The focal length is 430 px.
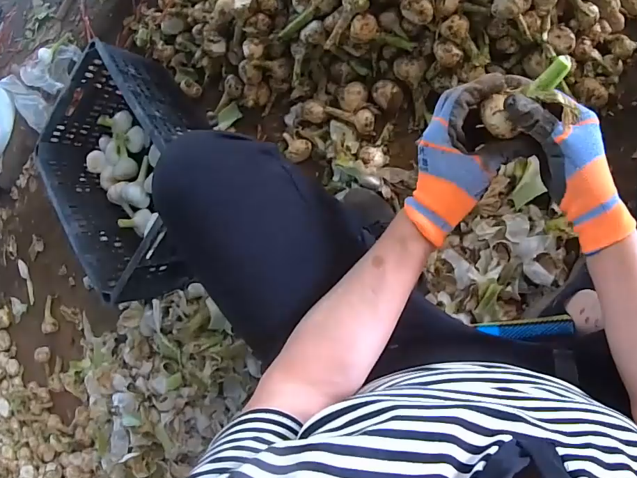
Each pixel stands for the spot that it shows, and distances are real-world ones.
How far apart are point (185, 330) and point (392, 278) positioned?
0.57m

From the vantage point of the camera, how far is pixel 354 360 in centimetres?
37.8

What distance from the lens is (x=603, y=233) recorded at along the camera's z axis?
0.30 metres

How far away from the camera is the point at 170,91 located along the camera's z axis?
0.86 meters

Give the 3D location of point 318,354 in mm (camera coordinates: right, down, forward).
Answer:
(-2, 101, 372)

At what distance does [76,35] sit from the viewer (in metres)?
0.93

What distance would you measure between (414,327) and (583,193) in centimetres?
23.6

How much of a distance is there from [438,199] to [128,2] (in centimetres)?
100.0

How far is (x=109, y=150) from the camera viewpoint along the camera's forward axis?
0.88 meters

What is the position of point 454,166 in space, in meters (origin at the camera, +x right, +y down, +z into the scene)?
(0.117, -0.064, 0.358)

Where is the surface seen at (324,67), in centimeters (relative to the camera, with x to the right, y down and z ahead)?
(-0.2, -31.6, 75.7)

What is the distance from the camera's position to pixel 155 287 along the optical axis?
2.667ft

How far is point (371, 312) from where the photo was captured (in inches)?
14.95

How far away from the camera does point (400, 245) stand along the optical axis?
37.9cm

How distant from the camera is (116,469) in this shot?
80.1 centimetres
